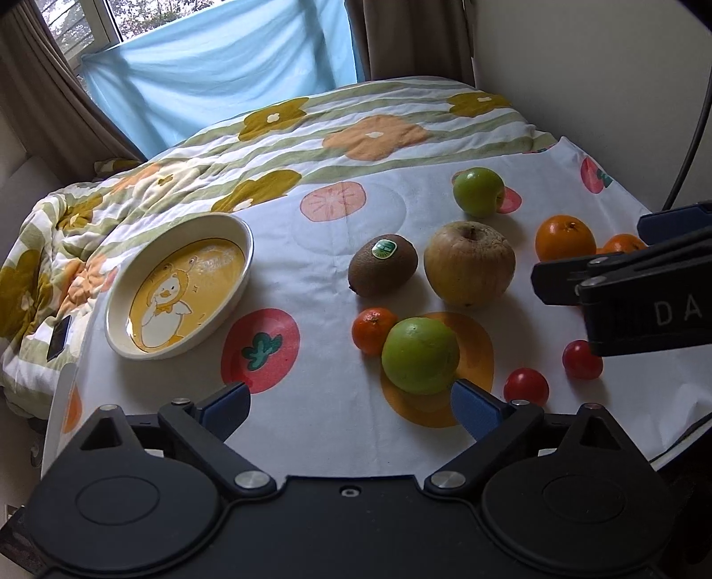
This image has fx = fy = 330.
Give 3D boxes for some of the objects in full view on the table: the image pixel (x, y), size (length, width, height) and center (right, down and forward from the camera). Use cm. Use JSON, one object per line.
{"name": "green apple", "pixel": [420, 356], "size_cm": [4.9, 4.6, 4.3], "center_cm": [4.5, 5.1, 22.2]}
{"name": "brown kiwi", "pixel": [385, 262], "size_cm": [6.1, 3.7, 3.7], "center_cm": [2.3, -1.5, 28.4]}

